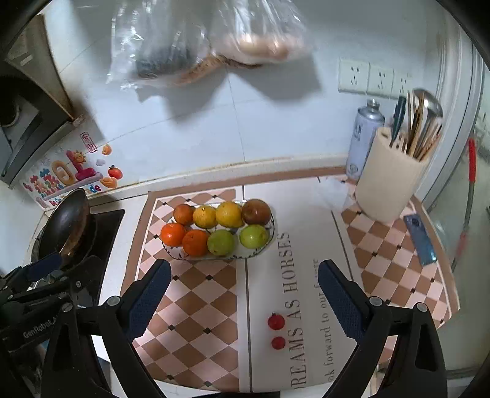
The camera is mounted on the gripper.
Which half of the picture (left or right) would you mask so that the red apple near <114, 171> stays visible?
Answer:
right
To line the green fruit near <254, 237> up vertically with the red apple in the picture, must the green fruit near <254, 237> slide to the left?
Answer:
yes
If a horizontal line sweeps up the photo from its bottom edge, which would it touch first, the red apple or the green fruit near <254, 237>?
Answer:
the green fruit
